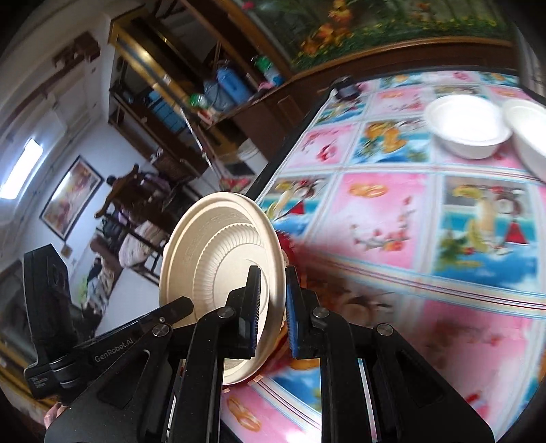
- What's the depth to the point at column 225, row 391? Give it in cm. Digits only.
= 17.0
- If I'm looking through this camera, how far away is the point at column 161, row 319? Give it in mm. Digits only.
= 142
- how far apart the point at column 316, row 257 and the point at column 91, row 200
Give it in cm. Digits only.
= 487.3
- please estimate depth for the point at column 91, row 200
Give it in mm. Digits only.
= 3215
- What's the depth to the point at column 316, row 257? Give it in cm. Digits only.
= 22.6
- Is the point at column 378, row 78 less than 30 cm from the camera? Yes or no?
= no
